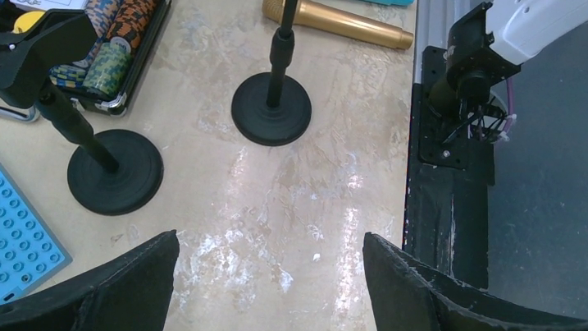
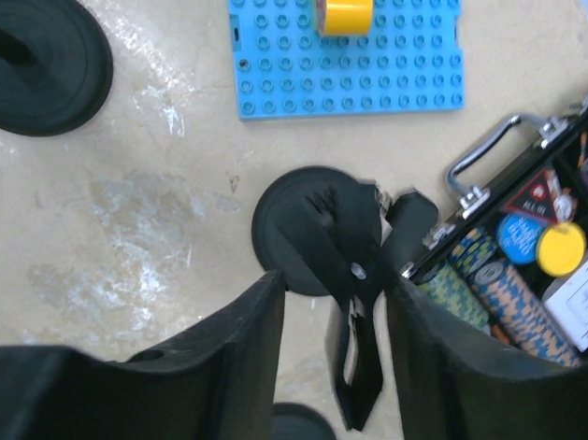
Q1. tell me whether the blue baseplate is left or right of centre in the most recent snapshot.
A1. Right

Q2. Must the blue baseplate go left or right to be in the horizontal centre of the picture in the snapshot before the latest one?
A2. Right

